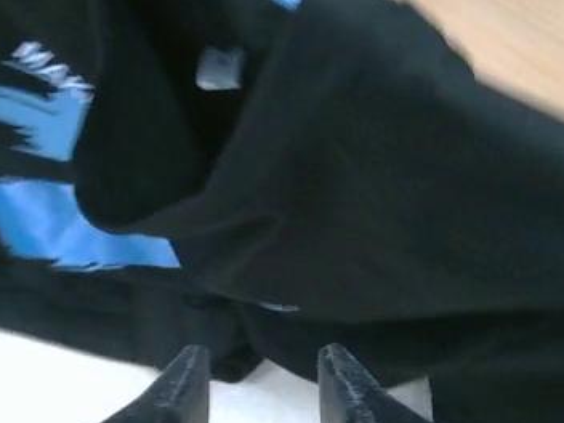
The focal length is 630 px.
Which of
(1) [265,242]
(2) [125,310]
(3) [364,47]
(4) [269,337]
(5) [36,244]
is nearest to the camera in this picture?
(3) [364,47]

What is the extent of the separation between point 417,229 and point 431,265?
0.017m

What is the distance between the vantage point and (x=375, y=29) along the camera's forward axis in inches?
5.43

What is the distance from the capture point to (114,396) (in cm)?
38.2

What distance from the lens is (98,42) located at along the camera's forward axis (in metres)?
0.179

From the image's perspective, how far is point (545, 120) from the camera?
0.146 m

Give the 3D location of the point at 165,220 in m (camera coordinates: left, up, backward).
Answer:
(0.036, -0.003, -0.195)

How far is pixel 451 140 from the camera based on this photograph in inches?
5.78

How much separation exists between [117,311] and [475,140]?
295 millimetres

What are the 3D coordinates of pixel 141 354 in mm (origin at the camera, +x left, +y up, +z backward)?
(85, -87, -374)

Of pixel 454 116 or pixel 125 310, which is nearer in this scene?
pixel 454 116

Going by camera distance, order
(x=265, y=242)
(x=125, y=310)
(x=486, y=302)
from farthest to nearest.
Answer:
(x=125, y=310) > (x=265, y=242) > (x=486, y=302)

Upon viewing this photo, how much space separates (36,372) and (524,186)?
0.338 m

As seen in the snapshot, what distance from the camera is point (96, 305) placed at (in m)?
0.392

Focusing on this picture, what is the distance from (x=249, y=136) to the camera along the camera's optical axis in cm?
16.3

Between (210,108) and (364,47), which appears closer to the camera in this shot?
(364,47)

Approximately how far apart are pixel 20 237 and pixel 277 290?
0.195 meters

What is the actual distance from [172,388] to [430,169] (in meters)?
0.083

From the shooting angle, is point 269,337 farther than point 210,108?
Yes

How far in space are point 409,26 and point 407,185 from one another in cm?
3.9

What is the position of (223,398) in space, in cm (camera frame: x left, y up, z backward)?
(3.6, -11.6, -37.9)

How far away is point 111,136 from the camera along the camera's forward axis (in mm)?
199

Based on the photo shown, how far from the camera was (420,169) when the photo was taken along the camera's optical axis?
0.509 ft
